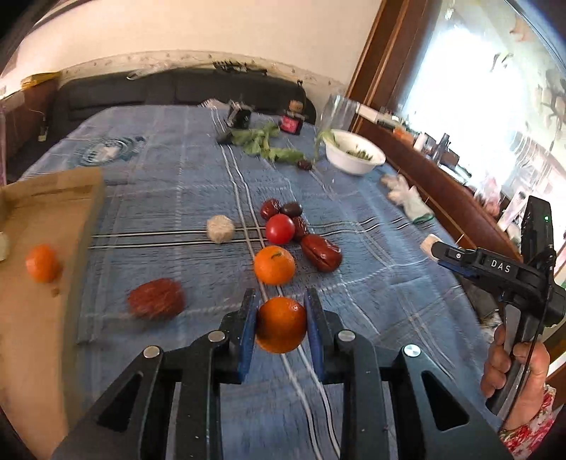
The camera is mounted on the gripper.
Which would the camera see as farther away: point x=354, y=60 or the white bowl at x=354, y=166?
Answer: Point x=354, y=60 is the farther one.
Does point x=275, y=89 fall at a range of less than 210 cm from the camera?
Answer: yes
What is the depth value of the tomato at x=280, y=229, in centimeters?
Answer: That's 21.7 cm.
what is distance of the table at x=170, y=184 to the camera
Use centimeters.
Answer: Looks like 24.8 cm.
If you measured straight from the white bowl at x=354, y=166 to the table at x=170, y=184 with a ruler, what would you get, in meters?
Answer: roughly 0.343 m
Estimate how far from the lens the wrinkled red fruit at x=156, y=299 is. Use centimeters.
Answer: Looks like 12.6 cm.
